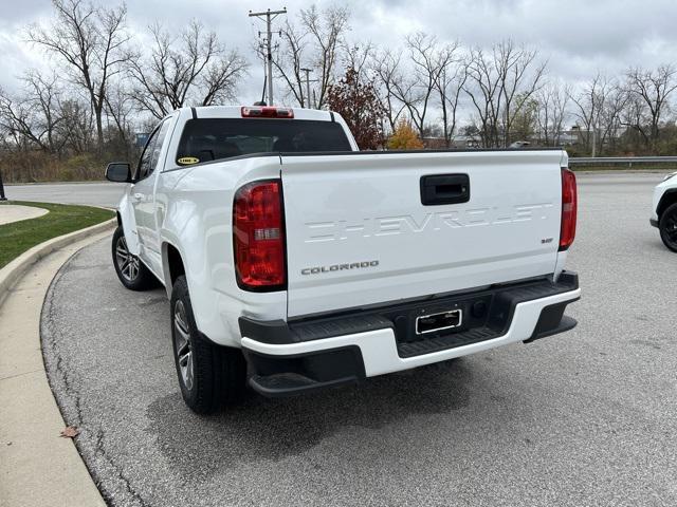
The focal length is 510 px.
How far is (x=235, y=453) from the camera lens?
2.68 meters

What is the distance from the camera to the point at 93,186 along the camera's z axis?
31859 mm

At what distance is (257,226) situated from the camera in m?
2.20

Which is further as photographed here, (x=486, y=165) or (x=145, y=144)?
(x=145, y=144)

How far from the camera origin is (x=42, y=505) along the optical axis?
2299 mm

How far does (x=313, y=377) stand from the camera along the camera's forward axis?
2.29 meters

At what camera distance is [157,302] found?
18.0 ft

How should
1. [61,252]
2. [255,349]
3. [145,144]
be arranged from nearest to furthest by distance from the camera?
1. [255,349]
2. [145,144]
3. [61,252]

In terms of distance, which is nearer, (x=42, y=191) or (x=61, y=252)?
(x=61, y=252)

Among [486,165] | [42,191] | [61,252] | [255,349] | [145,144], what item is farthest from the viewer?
[42,191]

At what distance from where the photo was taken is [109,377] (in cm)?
365

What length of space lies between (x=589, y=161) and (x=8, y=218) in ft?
95.8

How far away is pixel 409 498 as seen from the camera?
7.56 feet

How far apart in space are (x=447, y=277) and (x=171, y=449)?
172 centimetres

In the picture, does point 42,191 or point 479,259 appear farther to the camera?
point 42,191

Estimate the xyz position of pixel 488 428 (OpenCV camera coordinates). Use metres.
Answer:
(0.84, 0.98, 2.88)

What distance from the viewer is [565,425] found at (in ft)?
9.45

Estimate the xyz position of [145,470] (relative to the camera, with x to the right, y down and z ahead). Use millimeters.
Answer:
(-957, 1078, 2551)

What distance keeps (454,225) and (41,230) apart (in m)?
9.68

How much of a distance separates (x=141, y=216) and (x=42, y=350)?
1350 millimetres

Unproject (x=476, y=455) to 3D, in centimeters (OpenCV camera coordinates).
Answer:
(70, 103, 262)

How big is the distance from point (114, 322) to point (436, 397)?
10.5 ft

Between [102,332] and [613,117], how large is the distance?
5795cm
